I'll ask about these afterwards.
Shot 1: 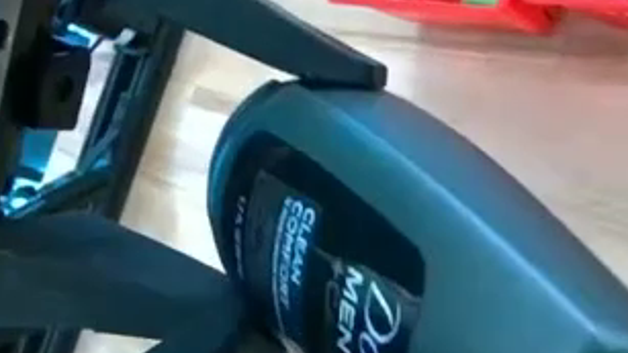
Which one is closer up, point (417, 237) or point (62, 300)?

Point (417, 237) is the nearer one.

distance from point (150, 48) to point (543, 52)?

I'd say 0.340 metres.

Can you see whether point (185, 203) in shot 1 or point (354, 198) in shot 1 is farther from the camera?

Point (185, 203) in shot 1 is further.

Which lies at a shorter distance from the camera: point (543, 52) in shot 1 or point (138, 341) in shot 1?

Point (543, 52) in shot 1 sits closer.

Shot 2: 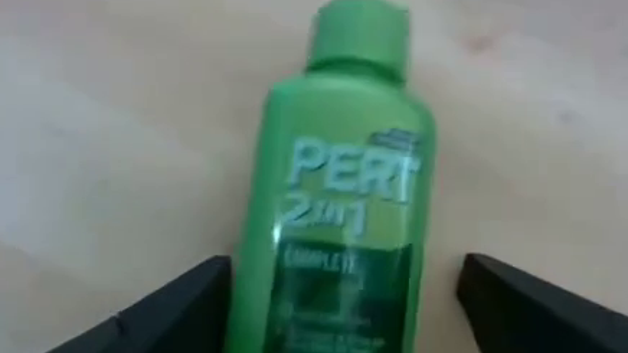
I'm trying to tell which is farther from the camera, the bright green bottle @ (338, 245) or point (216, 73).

Point (216, 73) is more distant.

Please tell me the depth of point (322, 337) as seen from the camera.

Close to 0.072 metres.

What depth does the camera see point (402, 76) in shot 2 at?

Around 0.090 metres.

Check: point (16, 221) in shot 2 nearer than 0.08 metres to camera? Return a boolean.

False

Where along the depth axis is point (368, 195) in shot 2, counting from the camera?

I'd say 0.078 metres.

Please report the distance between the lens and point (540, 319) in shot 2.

Approximately 0.076 metres.

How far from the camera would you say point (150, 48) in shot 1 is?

0.551 metres or so.

